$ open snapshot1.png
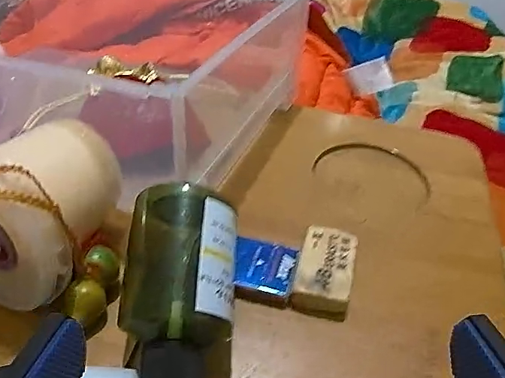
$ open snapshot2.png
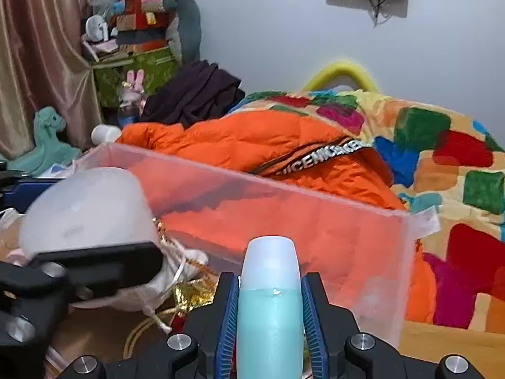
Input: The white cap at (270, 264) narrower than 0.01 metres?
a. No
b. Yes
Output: a
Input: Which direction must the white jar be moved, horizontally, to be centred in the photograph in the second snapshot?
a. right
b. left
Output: a
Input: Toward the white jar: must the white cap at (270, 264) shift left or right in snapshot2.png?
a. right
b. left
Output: b
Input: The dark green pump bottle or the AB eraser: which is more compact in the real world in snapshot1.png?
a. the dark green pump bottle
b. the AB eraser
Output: b
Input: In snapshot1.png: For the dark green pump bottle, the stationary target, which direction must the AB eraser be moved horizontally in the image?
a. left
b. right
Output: a
